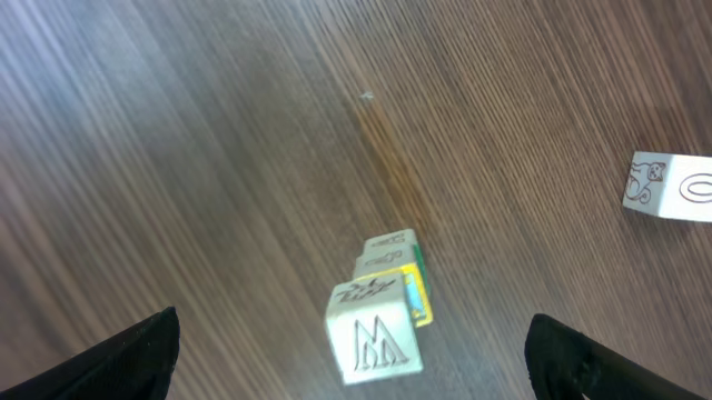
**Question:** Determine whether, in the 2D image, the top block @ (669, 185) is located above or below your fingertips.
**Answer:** above

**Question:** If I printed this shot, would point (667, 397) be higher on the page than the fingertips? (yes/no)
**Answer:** no

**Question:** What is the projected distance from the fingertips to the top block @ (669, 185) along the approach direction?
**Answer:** around 8.6 centimetres

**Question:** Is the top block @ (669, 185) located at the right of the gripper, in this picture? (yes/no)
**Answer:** yes

